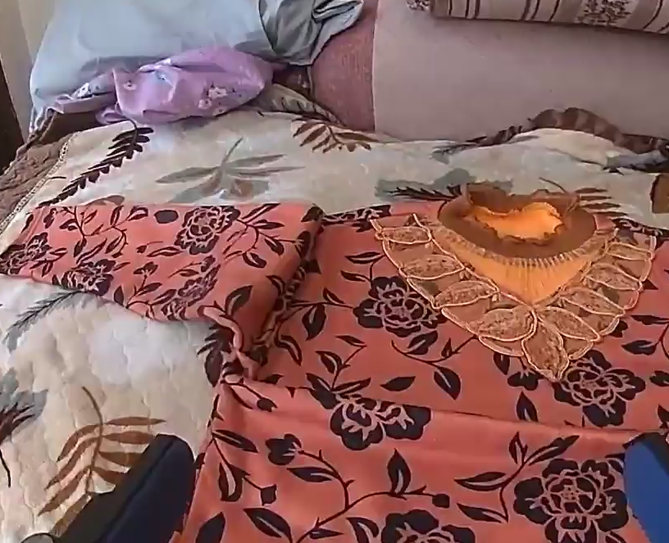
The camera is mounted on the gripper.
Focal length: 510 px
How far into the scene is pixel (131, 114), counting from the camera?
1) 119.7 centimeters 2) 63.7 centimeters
2)
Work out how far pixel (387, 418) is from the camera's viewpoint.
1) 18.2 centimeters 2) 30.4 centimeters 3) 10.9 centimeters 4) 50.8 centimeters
2)
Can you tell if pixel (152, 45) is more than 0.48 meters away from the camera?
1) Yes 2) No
1)
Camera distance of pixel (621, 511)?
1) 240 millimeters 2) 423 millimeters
1)
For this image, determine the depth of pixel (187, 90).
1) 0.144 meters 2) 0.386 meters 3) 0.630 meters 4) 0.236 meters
3)
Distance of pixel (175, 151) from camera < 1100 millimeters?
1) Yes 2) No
1)
